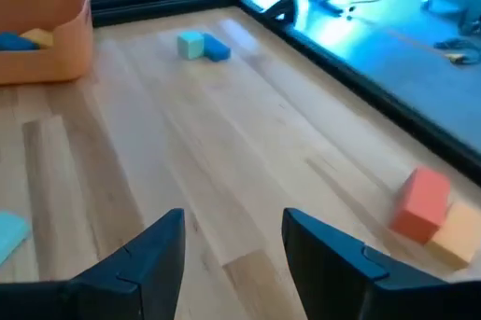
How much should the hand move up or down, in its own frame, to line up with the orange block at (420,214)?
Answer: 6.5 cm down.
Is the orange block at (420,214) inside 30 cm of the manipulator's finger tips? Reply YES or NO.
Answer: YES.
